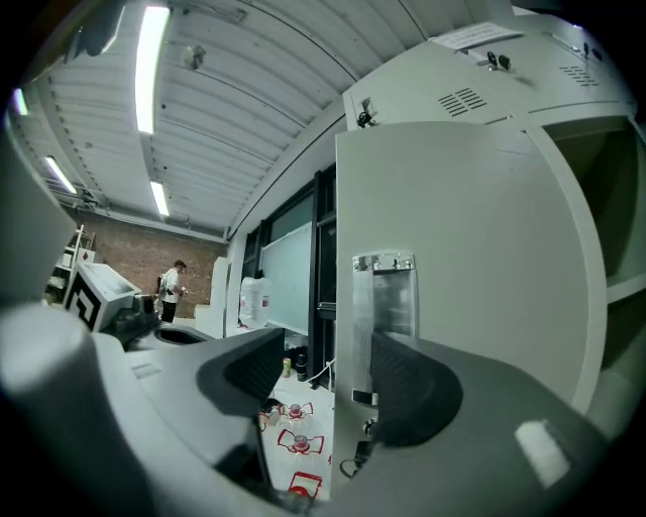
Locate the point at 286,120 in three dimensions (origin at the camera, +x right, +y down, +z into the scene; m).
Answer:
(-0.426, -1.461, 1.296)

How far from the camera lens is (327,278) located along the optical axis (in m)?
1.337

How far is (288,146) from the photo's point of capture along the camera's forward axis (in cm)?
165.8

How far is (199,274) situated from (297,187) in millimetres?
3563

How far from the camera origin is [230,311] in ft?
9.606

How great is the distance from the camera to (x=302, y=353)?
1.339m

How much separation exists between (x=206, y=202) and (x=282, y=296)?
260.8cm

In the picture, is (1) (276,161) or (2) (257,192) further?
(2) (257,192)

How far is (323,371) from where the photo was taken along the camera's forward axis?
1186 mm

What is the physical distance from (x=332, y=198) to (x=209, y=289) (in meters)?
3.998

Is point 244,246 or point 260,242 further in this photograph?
point 244,246

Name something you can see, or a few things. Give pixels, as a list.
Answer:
- metal handle plate (384, 302)
- pale locker door (475, 252)

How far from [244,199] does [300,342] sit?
2715 mm

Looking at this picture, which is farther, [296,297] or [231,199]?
[231,199]

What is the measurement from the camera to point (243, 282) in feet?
4.294

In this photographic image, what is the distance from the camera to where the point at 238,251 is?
339.0cm

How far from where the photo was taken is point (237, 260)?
3.332 m

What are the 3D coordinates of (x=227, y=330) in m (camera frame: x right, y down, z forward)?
(-2.072, 1.566, 2.720)
